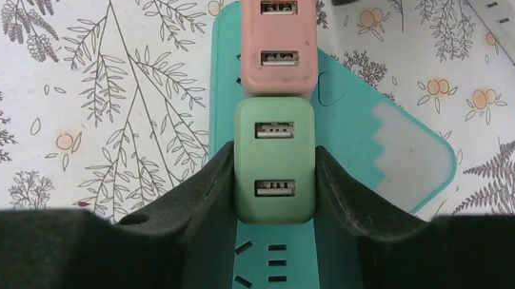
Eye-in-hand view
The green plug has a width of 2.6 cm.
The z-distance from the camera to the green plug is 12.3 cm.
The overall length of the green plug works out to 4.0 cm.
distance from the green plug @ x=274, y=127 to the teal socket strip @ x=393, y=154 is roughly 7.3 cm
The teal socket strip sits 17.0 cm from the camera.
